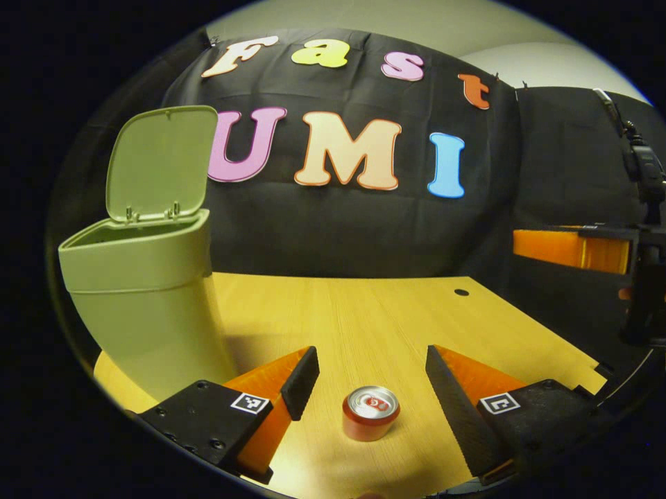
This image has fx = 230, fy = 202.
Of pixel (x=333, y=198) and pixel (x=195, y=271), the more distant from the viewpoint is pixel (x=333, y=198).
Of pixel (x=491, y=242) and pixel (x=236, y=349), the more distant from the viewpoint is pixel (x=491, y=242).
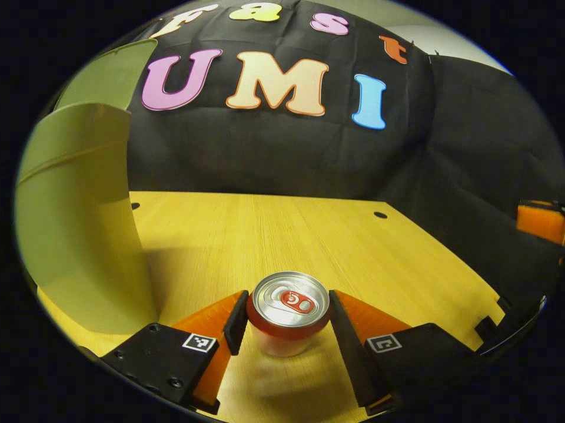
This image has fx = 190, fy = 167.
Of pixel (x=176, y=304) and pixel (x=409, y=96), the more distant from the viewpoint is pixel (x=409, y=96).
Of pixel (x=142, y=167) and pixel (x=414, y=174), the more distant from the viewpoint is pixel (x=414, y=174).
